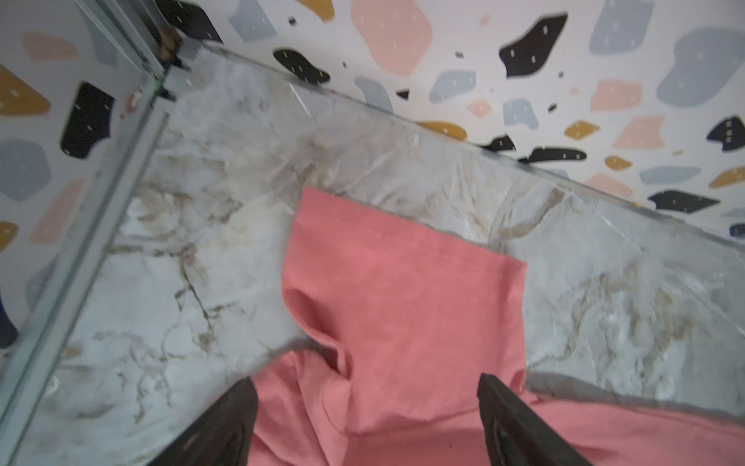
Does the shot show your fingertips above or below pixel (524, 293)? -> below
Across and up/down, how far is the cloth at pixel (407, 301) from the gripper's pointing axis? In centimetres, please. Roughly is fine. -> 3 cm to the right, then 5 cm down
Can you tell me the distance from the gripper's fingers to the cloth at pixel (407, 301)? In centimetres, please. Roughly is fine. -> roughly 12 cm
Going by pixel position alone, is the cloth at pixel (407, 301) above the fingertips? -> yes
